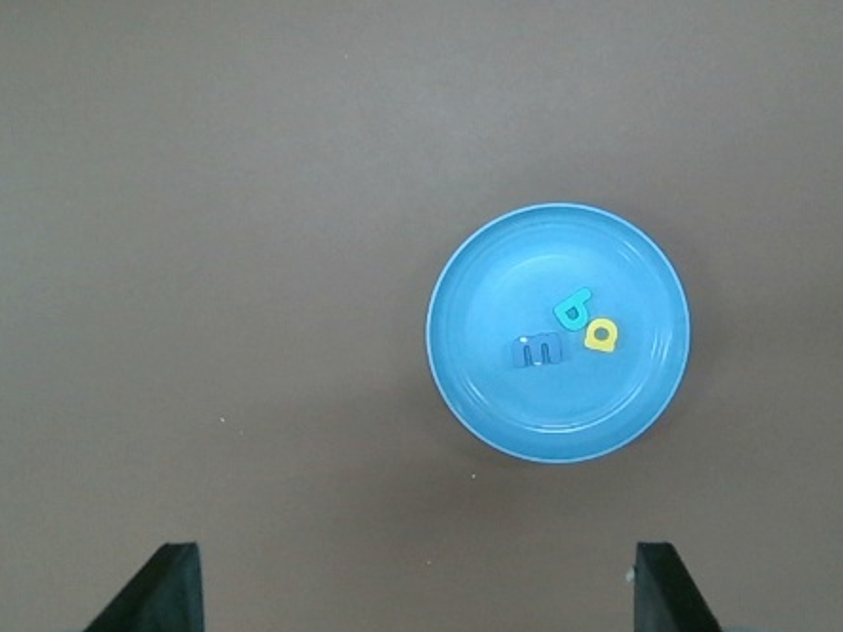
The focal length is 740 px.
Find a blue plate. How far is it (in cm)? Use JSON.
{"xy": [557, 312], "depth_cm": 56.3}
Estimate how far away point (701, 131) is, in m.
0.560
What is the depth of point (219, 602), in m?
0.601
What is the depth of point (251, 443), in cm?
58.9
